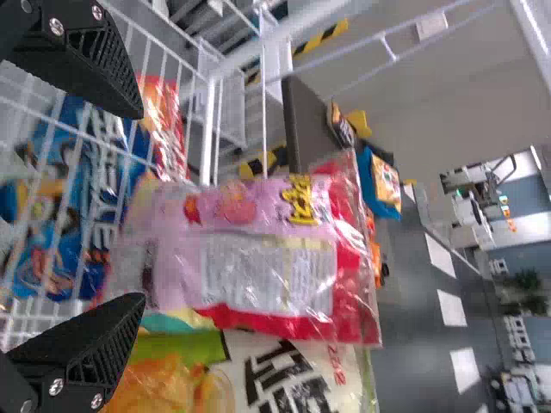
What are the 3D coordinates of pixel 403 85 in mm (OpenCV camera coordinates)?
(535, -515, 1458)

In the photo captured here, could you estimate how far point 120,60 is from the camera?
0.414 ft

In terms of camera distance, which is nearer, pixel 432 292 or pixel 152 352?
pixel 152 352

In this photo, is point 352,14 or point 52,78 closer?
point 52,78

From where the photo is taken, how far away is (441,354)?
14.185ft

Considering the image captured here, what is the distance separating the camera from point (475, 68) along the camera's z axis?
130.2 centimetres

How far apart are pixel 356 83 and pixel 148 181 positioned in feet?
4.684

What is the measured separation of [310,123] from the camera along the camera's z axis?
1.182 meters

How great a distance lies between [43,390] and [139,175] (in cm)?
31.1

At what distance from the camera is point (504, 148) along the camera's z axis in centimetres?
170.8

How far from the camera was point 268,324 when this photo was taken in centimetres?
24.3

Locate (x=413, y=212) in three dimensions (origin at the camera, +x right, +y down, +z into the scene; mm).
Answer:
(2093, 119, 5280)

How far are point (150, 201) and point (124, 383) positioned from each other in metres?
0.142

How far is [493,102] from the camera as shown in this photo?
1430 millimetres

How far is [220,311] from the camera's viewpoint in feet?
0.795

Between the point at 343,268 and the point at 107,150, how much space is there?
0.293 meters

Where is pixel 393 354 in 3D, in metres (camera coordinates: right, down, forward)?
(1.088, 1.434, 3.203)

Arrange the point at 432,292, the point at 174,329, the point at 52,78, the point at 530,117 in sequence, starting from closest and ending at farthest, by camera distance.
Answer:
the point at 52,78
the point at 174,329
the point at 530,117
the point at 432,292

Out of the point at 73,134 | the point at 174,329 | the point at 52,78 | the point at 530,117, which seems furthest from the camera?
the point at 530,117

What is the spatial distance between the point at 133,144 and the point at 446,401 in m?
4.807

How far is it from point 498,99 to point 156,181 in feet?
5.147

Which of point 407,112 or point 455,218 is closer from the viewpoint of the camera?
point 407,112

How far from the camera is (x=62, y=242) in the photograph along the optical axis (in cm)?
35.2
